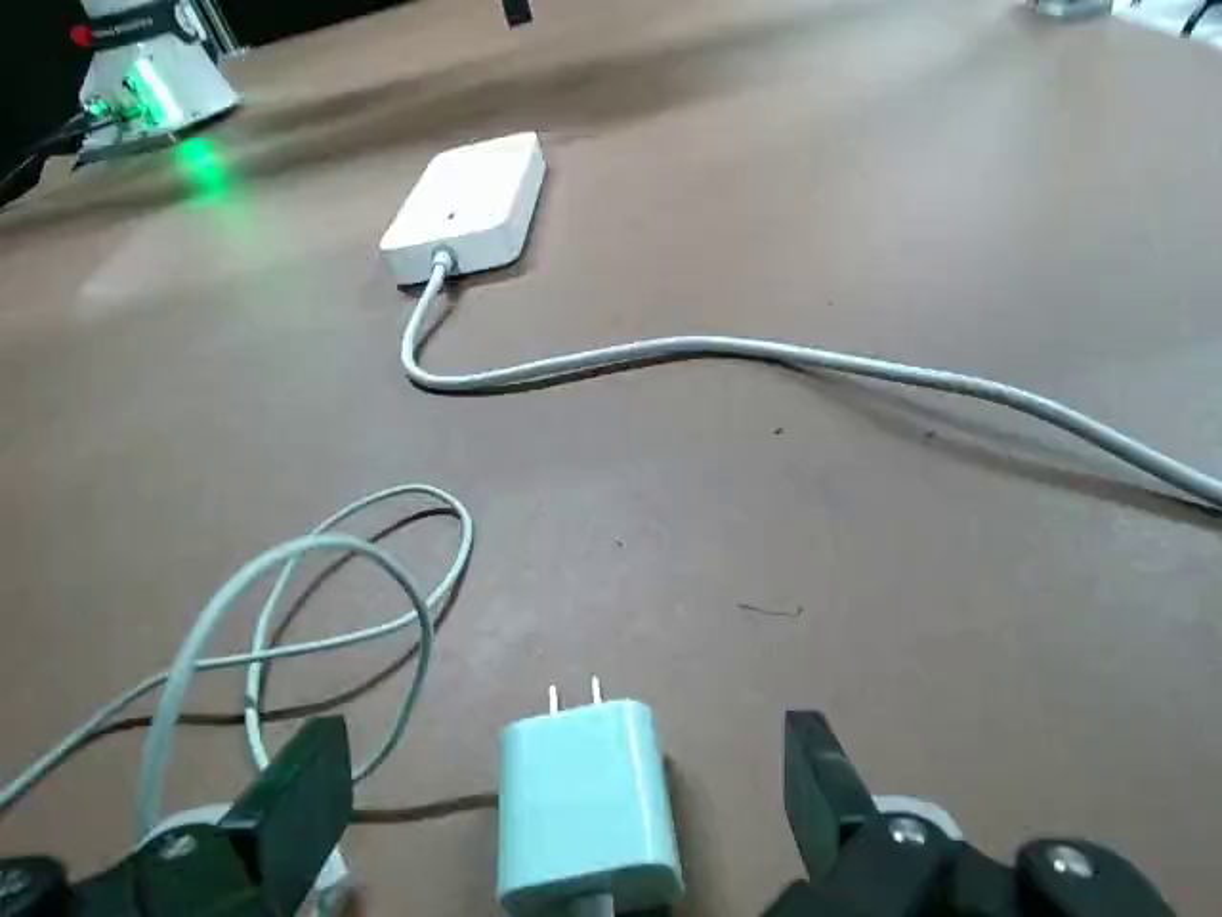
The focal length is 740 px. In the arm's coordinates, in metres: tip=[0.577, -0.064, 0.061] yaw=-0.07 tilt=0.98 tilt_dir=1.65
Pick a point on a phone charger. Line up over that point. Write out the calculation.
Phone charger: pixel (590, 809)
Going straight down, the gripper lands at: (608, 790)
Error right in the picture ≈ -0.004 m
Error up in the picture ≈ -0.004 m
Picture right, in the arm's axes = (cos(yaw), sin(yaw)) = (cos(-0.07), sin(-0.07)) = (0.998, -0.070)
Picture up, in the arm's axes = (-sin(yaw), cos(yaw)) = (0.070, 0.998)
Move = error right * picture right + error up * picture up = -0.004 * (0.998, -0.070) + (-0.004) * (0.070, 0.998) = (-0.004, -0.004) m
Goal = tip + move = (0.577, -0.064) + (-0.004, -0.004) = (0.573, -0.068) m
Length of the move = sqrt((-0.004)^2 + (-0.004)^2) = 0.006 m
Lined up before moving (within 0.02 m)? 0.006 < 0.02, so yes
